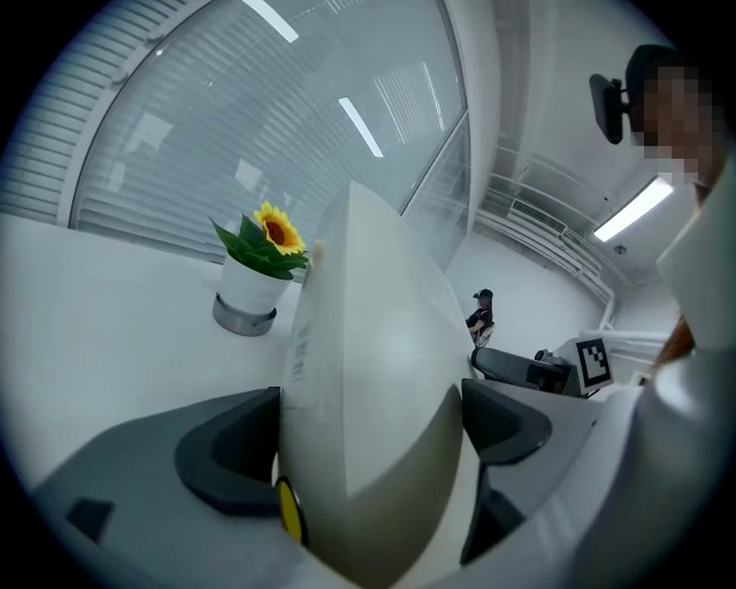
1. Is a sunflower pot in the frame? (yes/no)
Yes
2. Taking depth into account, what's the distance between point (419,167) and point (531,291)?
Approx. 3004 mm
3. Range to point (312,183)?
Approx. 461 mm
